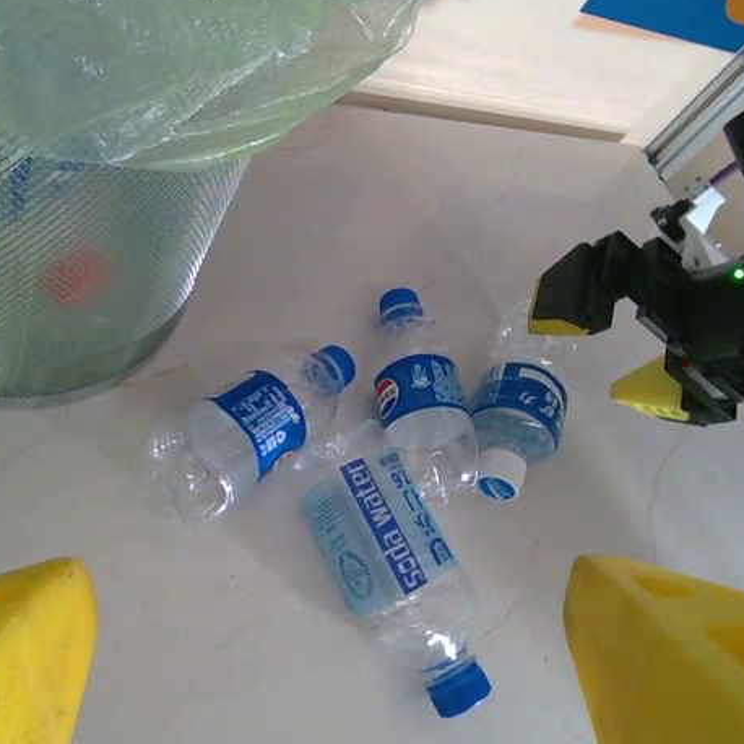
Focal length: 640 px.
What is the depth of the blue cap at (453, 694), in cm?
34.2
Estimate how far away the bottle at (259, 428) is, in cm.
36.0
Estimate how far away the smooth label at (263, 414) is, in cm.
36.0
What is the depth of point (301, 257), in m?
0.502
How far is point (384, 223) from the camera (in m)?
0.559
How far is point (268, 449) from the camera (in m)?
0.350
